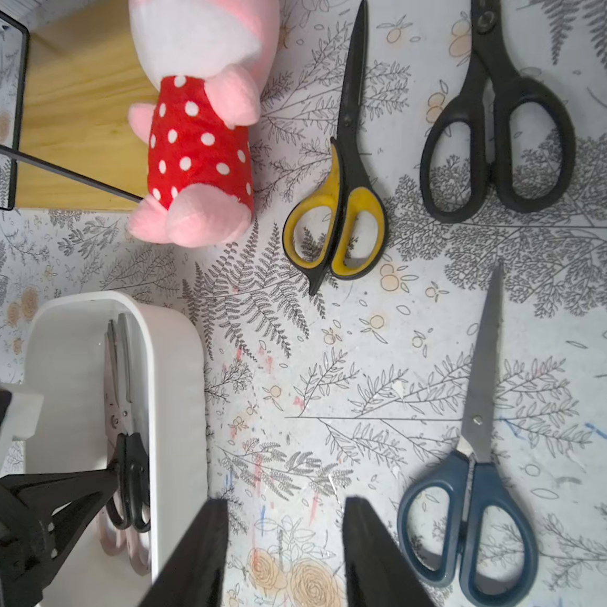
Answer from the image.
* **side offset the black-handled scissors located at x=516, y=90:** Right: 0.119 meters.
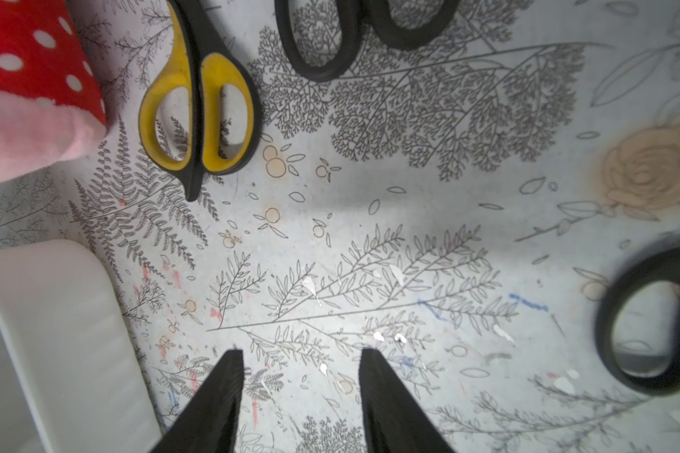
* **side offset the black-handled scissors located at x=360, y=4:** Right: 0.023 meters.
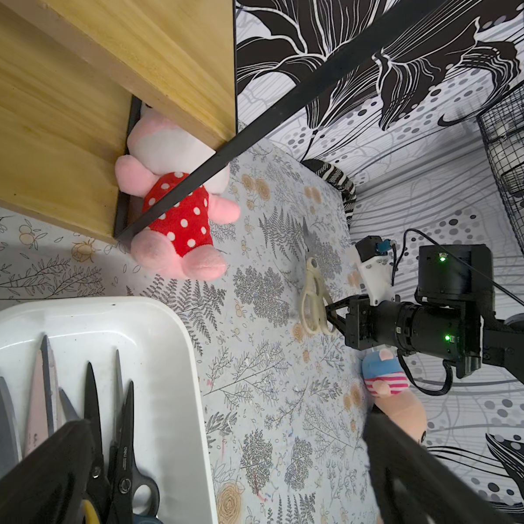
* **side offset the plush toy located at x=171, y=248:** Left: 0.048 meters.
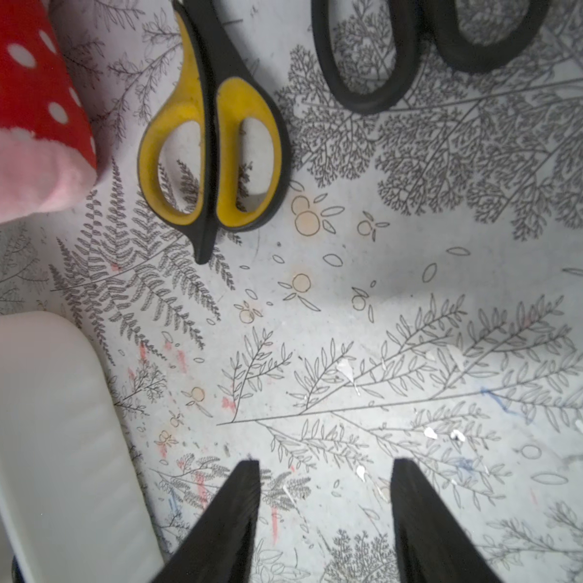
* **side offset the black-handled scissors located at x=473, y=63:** Right: 0.045 meters.
